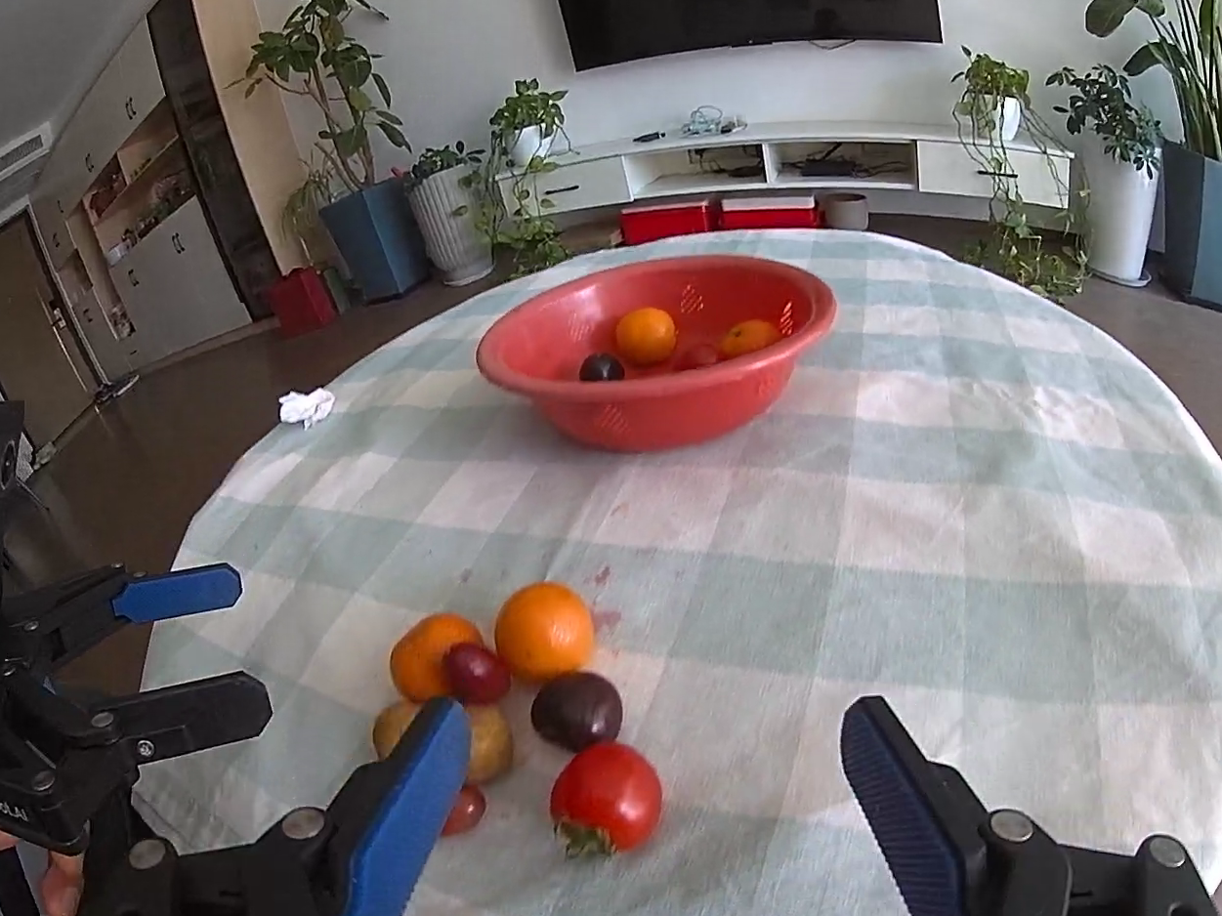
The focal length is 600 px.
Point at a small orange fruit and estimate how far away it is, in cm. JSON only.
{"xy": [543, 634], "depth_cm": 19.7}
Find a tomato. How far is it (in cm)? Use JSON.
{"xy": [609, 788], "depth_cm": 15.5}
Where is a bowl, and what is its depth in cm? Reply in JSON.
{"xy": [532, 352], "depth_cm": 34.5}
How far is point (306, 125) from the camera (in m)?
2.125
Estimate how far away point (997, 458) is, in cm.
25.5
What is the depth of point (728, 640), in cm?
21.7
